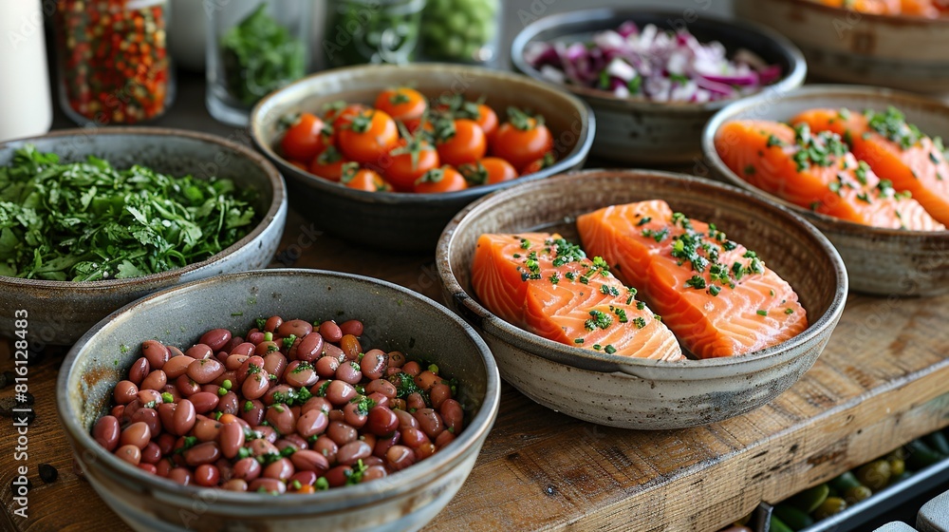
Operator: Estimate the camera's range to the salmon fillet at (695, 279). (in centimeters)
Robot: 66.1 cm
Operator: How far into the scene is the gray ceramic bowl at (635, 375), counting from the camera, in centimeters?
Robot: 58.7 cm
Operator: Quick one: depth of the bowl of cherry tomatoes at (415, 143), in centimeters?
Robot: 74.2 cm
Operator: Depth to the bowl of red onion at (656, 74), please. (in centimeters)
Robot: 88.2 cm
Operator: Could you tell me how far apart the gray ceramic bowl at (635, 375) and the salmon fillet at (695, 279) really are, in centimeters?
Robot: 9.3 cm
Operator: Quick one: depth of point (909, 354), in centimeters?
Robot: 71.8 cm
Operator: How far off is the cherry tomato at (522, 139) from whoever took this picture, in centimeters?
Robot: 77.8 cm
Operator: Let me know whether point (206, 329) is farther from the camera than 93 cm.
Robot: no
